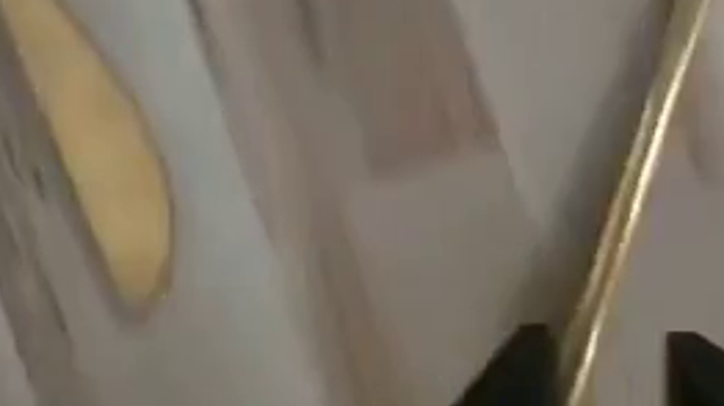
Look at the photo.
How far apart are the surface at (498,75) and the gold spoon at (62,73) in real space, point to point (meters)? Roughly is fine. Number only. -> 0.08
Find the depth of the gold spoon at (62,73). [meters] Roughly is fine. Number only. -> 0.17
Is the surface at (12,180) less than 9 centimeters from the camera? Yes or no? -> no
